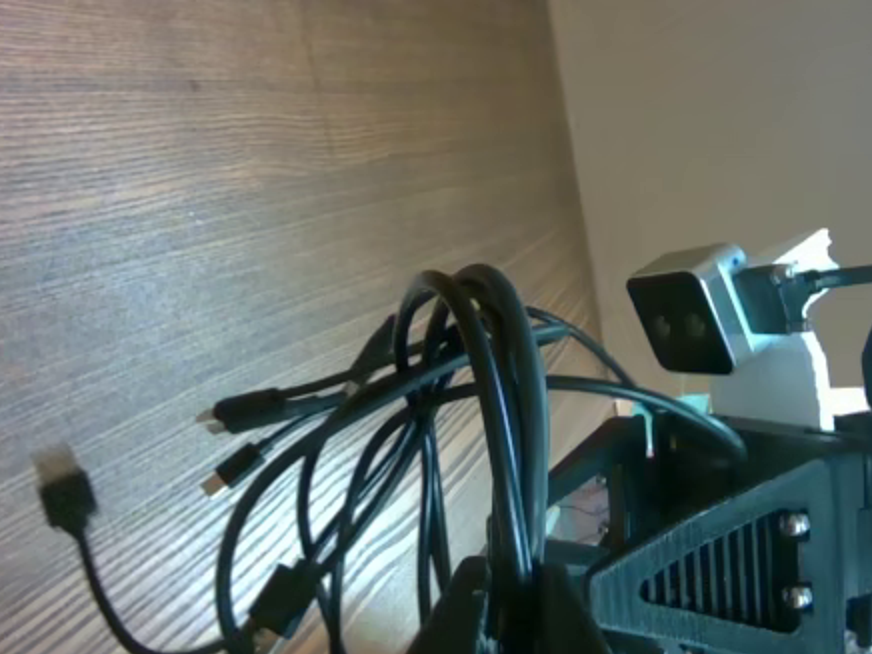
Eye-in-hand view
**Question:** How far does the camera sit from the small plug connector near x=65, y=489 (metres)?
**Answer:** around 0.25 meters

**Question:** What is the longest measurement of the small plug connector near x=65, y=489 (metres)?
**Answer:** around 0.03 meters

